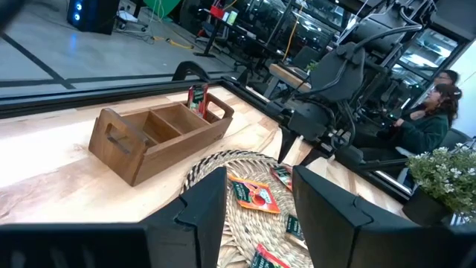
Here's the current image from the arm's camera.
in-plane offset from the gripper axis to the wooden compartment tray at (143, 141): Left: 11.3 centimetres and down: 3.6 centimetres.
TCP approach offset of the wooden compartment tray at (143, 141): 14.3 centimetres.
